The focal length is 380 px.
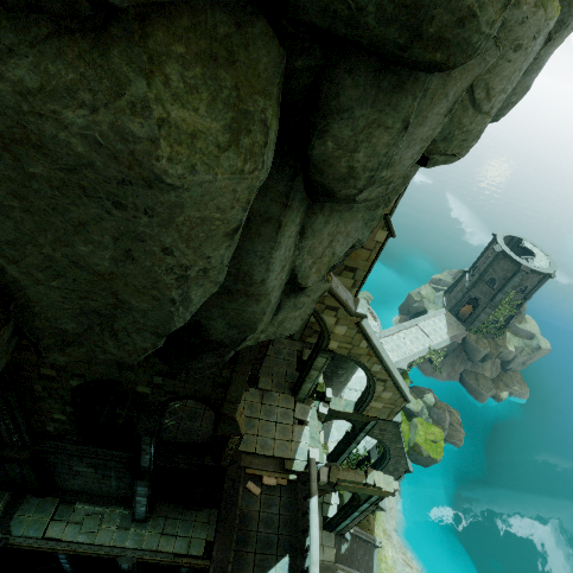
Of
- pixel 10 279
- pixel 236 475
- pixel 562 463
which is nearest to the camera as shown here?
pixel 10 279

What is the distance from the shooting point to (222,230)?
438 centimetres

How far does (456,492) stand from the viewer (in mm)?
38081

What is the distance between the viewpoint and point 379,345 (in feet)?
59.6

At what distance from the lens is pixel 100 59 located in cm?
289

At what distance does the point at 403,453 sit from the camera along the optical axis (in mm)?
24949

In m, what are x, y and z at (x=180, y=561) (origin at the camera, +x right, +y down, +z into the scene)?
(-5.54, 14.59, 20.45)

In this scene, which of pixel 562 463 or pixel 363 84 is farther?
pixel 562 463

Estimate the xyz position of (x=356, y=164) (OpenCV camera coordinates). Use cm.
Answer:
(84, -145, 447)

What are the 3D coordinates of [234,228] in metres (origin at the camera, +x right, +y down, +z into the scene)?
(-0.59, -0.67, 4.42)

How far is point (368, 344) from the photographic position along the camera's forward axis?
58.0 feet

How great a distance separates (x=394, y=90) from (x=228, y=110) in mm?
1674

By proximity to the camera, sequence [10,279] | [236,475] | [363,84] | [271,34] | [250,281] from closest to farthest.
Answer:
[271,34]
[363,84]
[10,279]
[250,281]
[236,475]

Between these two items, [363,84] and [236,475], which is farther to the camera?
[236,475]

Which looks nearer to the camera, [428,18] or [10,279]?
[428,18]

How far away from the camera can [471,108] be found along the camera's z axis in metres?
5.35

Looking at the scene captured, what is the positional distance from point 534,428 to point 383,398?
1601 inches

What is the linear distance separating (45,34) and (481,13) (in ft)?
10.4

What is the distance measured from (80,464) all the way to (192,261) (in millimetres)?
19039

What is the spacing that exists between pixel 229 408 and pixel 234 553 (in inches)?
241

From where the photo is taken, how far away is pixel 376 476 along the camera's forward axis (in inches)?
748

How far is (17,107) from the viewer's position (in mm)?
2985

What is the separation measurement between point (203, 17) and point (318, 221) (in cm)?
392
